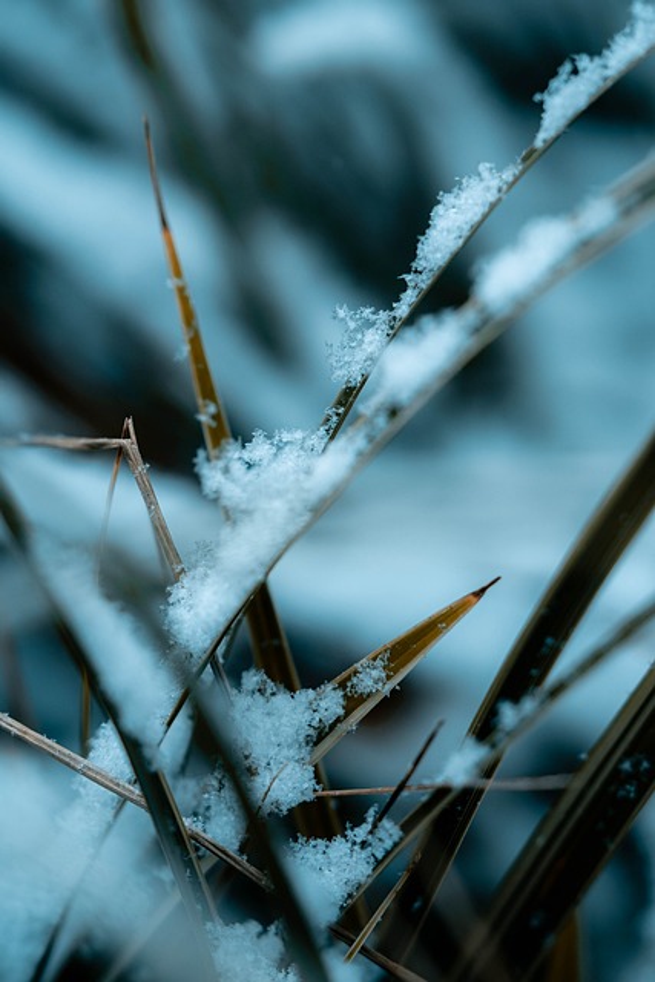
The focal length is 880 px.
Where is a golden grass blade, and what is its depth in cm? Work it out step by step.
Pixel: (190, 326)
Edge pixels: (144, 120), (215, 454)
Span in the image = sqrt((215 - 144)^2 + (454 - 120)^2) = 341 px
Actual span ≈ 5.8 cm
Distance from the camera = focal length * actual span / span in the image = 880 * 5.8 / 341 = 15.0 cm
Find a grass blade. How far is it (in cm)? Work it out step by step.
Pixel: (391, 666)
Edge pixels: (310, 758), (499, 577)
Span in the image = sqrt((499 - 310)^2 + (758 - 577)^2) = 262 px
Actual span ≈ 4.0 cm
Distance from the camera = focal length * actual span / span in the image = 880 * 4.0 / 262 = 13.4 cm
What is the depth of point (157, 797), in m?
0.117
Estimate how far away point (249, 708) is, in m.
0.152
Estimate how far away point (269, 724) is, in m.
0.148
